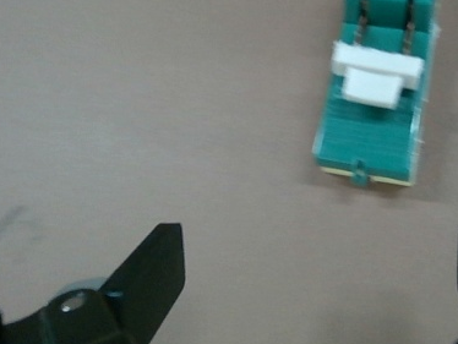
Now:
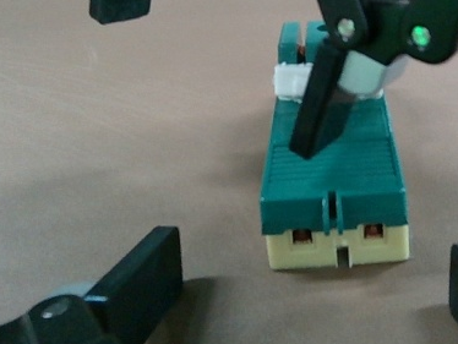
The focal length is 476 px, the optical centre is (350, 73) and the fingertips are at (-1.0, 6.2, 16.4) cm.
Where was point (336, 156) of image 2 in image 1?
[372, 121]
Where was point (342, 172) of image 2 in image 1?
[371, 141]
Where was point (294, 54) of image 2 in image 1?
[357, 11]
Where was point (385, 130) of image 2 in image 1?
[413, 104]
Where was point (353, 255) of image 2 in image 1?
[374, 179]
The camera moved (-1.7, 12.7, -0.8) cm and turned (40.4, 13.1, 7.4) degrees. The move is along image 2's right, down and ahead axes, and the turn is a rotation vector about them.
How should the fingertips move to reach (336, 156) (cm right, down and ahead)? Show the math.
Match in image 1: (372, 121)
Lens distortion: small
With the camera's turn undone = (372, 121) rotated by (-40.4, -13.1, -7.4) degrees = (281, 578)
Disparity in y = 578 - 156 = 422 px
Pixels from centre = 578 - 73 = 505 px
Depth = (focal length * move down - pixels from centre * move ahead) / disparity = (476 * 12.7 - 505 * (-0.8)) / 422 = (6045.2 - (-404)) / 422 = 6449.2 / 422 = 15.3 cm
Right of the camera = (x - centre x) * depth / focal length = (336 - 350) * 15.3 / 476 = -0.5 cm
Down from the camera = (y - centre y) * depth / focal length = (156 - 73) * 15.3 / 476 = 2.7 cm
From the fingertips = (right, down, depth) - fingertips = (-0.5, 2.7, 15.3) - (-1.0, 6.2, 16.4) = (0.5, -3.5, -1.1) cm
Between the fingers? no
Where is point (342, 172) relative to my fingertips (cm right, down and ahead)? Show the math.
Match in image 1: (371, 141)
Lens distortion: small
With the camera's turn undone = (371, 141) rotated by (-40.4, -13.1, -7.4) degrees = (282, 622)
Disparity in y = 622 - 172 = 450 px
Pixels from centre = 622 - 73 = 549 px
Depth = (focal length * move down - pixels from centre * move ahead) / disparity = (476 * 12.7 - 549 * (-0.8)) / 450 = (6045.2 - (-439.2)) / 450 = 6484.4 / 450 = 14.4 cm
Right of the camera = (x - centre x) * depth / focal length = (342 - 350) * 14.4 / 476 = -0.2 cm
Down from the camera = (y - centre y) * depth / focal length = (172 - 73) * 14.4 / 476 = 3.0 cm
From the fingertips = (right, down, depth) - fingertips = (-0.2, 3.0, 14.4) - (-1.0, 6.2, 16.4) = (0.8, -3.2, -2.0) cm
Between the fingers? no
